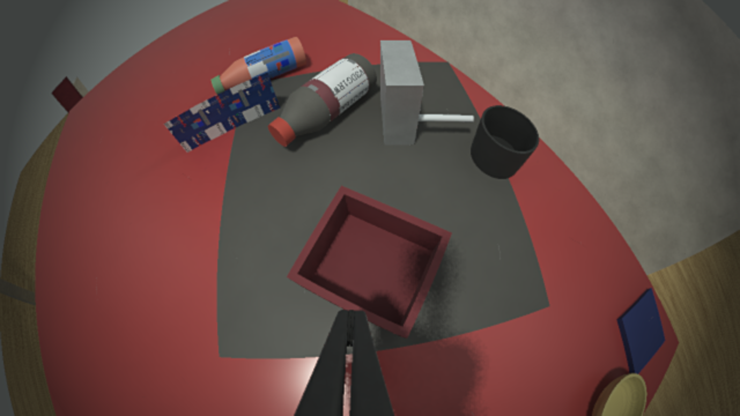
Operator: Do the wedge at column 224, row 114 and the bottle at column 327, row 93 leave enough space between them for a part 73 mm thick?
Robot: no
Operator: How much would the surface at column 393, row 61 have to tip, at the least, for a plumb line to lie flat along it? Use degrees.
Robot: 90
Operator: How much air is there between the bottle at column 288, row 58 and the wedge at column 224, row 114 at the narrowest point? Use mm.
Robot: 36
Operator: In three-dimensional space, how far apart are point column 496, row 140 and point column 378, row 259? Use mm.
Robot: 197
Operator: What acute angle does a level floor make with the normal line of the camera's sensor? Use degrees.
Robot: 64
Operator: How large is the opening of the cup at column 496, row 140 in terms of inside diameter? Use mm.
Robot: 61
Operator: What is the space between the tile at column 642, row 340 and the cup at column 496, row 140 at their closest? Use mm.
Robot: 210
